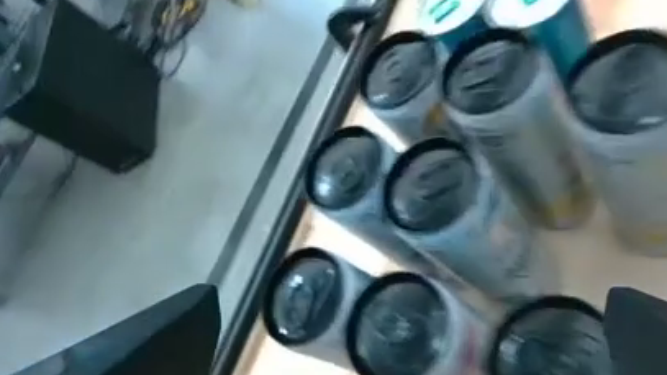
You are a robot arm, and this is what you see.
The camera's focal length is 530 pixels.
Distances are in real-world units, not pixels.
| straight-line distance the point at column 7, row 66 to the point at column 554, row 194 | 9 feet |
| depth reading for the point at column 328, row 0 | 7 feet |
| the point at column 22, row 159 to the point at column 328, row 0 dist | 6 feet |
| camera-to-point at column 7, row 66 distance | 8 feet |
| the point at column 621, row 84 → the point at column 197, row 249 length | 6 feet |
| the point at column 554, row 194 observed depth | 1 foot |
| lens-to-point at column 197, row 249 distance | 7 feet |
